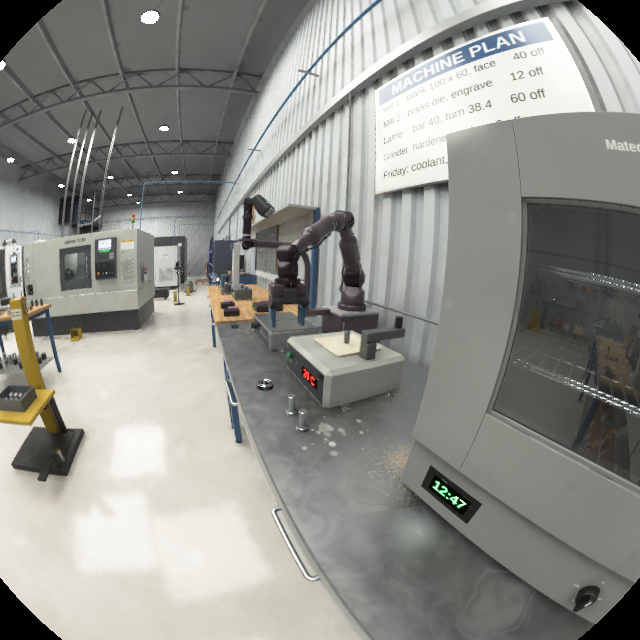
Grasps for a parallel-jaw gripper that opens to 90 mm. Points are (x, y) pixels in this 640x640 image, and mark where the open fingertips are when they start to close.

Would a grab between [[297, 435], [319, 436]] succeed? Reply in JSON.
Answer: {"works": false, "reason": "misses"}

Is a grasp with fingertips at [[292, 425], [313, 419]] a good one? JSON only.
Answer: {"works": true}

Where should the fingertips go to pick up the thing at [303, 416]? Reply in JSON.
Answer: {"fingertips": [[289, 422], [316, 422]]}

